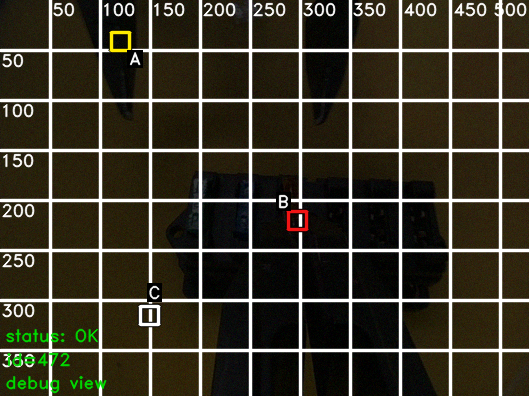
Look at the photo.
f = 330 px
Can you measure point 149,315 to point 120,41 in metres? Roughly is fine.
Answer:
approx 0.10 metres
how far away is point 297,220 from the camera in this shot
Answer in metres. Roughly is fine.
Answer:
It's 0.10 metres away.
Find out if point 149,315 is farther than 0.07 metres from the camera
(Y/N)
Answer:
Y.
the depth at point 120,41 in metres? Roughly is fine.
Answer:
Looks like 0.11 metres.
